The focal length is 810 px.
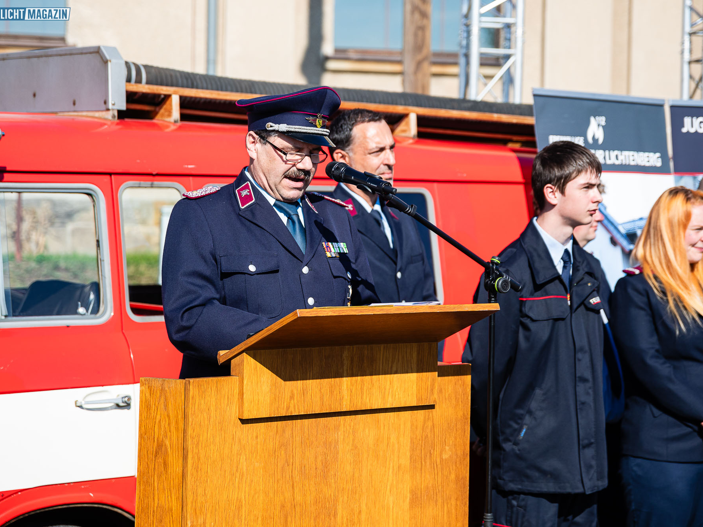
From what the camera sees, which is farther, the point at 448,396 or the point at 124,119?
the point at 124,119

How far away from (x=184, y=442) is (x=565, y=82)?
11258 mm

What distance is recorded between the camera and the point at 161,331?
11.1 ft

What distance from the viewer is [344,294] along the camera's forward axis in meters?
2.60

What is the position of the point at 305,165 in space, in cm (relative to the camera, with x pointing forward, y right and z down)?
(248, -14, -30)

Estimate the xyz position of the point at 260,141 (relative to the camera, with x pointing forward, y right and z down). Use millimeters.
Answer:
(2547, -288, -386)

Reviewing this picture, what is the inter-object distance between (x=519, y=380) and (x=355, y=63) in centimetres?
973

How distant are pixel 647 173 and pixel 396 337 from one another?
140 inches

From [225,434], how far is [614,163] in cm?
380

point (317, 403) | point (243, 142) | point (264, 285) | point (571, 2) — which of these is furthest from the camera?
point (571, 2)

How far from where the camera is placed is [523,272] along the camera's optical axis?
3.24 meters

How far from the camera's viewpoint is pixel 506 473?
3.09m

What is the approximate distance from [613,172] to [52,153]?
10.9 ft

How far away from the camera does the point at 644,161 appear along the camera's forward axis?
5119 millimetres

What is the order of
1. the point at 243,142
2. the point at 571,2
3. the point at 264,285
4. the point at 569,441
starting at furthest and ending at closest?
the point at 571,2 → the point at 243,142 → the point at 569,441 → the point at 264,285

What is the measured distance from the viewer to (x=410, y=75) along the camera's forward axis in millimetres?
10365

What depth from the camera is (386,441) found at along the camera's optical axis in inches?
83.0

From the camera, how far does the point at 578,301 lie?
324 cm

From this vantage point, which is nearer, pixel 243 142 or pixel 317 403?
pixel 317 403

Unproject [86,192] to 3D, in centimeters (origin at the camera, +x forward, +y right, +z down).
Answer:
(334, -109, -29)

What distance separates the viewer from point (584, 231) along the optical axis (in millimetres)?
4552

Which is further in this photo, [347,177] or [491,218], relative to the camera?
[491,218]

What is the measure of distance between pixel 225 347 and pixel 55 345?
4.20ft
